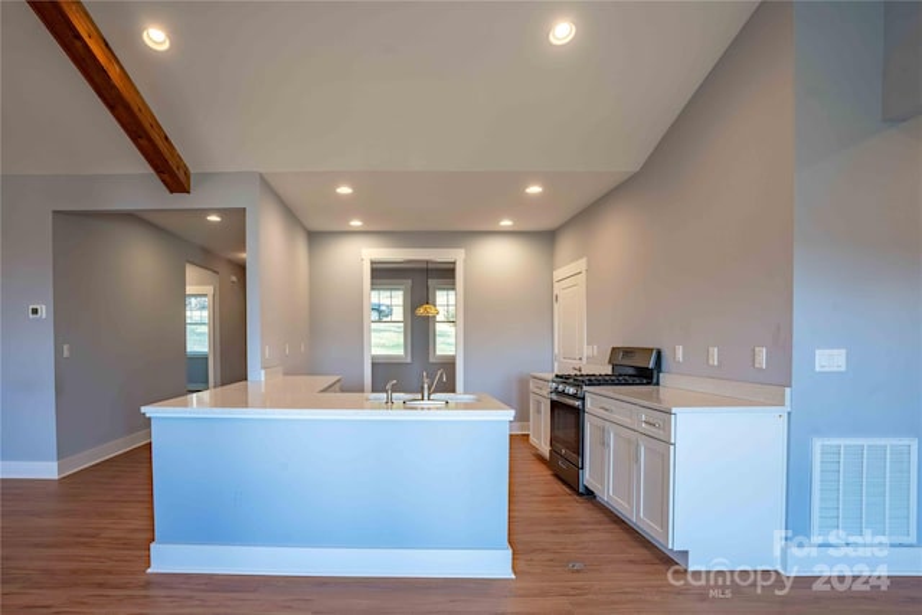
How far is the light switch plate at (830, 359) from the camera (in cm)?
245.1
